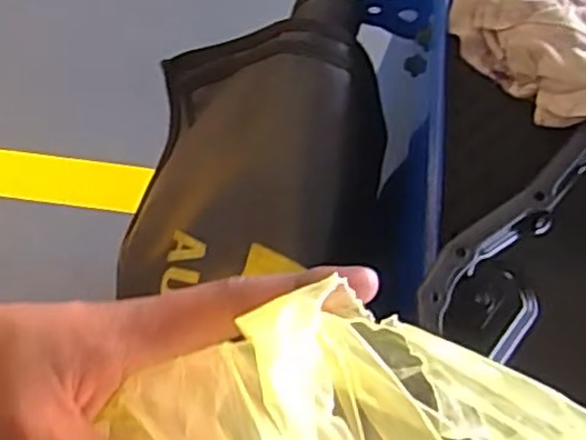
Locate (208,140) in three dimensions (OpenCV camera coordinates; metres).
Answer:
(-0.071, -0.066, 0.594)

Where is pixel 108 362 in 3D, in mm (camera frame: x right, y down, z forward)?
(-62, 48, 236)

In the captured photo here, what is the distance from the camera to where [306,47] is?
20.75 inches

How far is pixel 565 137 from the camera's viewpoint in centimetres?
48.3

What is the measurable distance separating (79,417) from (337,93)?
346 mm

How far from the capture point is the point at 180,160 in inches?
23.94

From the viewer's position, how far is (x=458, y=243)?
0.434 m

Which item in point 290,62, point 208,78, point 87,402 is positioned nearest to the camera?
point 87,402

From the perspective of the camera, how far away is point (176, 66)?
0.643m

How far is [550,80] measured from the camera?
0.480 m

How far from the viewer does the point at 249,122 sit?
1.875 feet

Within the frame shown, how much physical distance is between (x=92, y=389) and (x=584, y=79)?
1.214 feet

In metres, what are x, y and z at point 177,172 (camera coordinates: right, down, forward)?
(-0.100, -0.041, 0.612)

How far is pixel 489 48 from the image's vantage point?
51.3 cm

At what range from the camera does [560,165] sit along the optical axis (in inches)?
18.19

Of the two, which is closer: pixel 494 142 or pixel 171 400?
pixel 171 400

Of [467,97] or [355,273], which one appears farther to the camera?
[467,97]

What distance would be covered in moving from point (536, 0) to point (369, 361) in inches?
14.07

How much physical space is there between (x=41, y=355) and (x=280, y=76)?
0.356 m

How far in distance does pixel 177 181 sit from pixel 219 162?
0.045 meters

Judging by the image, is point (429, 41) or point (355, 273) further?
point (429, 41)

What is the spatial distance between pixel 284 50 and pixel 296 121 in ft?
0.176

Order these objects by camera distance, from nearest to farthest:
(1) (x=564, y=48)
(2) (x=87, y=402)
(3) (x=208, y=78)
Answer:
(2) (x=87, y=402) → (1) (x=564, y=48) → (3) (x=208, y=78)
